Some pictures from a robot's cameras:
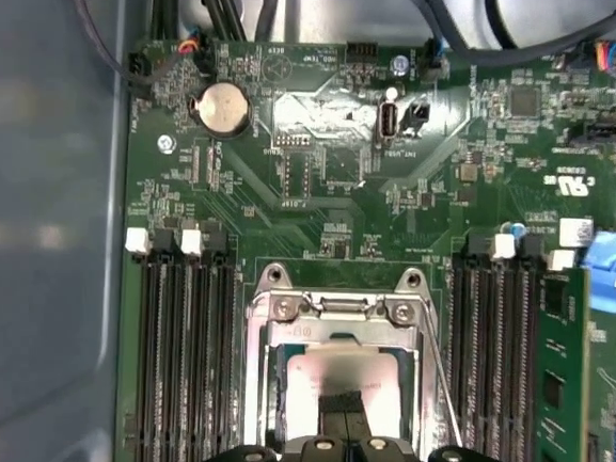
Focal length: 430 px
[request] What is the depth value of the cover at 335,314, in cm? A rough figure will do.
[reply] 16
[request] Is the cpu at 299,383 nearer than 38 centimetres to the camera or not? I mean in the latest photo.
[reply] Yes
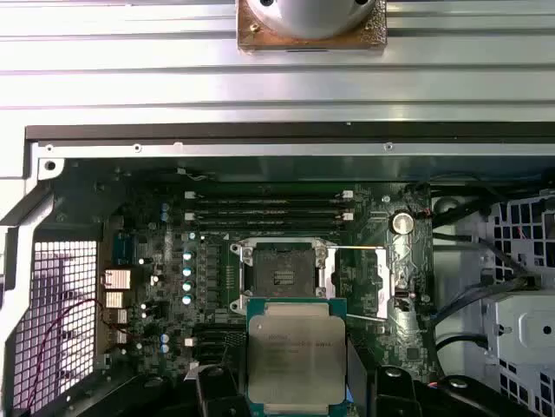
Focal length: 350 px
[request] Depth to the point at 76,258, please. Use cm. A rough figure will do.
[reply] 27
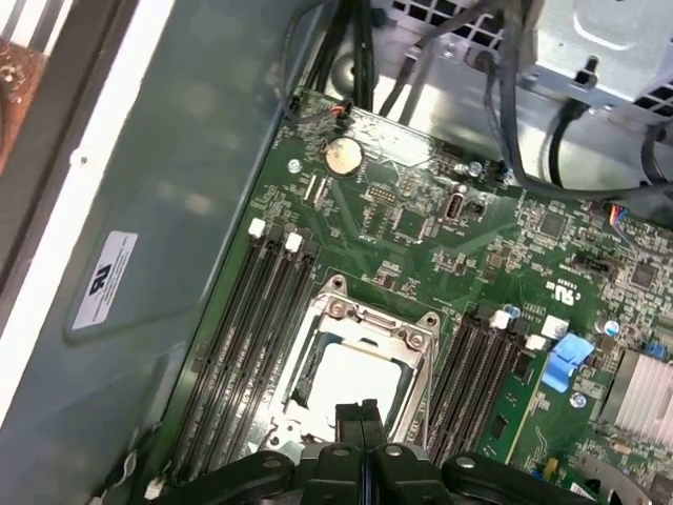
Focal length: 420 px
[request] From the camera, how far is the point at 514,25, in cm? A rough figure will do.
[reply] 16
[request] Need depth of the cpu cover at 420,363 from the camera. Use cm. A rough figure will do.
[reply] 23
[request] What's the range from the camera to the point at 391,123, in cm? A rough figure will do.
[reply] 23
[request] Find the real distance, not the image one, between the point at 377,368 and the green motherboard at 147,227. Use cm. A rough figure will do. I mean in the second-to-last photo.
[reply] 27
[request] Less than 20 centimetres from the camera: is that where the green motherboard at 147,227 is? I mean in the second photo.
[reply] No
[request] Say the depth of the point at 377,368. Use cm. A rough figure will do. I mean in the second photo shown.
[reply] 11
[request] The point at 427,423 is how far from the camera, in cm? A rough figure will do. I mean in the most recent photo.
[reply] 23
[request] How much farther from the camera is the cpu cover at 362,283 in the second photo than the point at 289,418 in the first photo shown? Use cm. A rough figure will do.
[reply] 17
